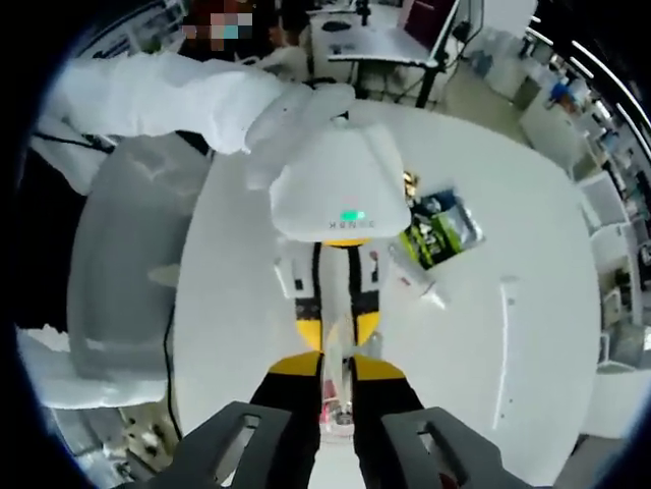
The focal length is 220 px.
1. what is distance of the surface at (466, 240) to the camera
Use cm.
32.9 centimetres
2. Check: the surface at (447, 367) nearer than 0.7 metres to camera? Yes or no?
yes
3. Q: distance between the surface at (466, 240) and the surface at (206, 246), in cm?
44.4 centimetres
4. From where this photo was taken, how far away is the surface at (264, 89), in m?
0.105 metres
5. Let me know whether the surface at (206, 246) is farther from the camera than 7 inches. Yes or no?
yes
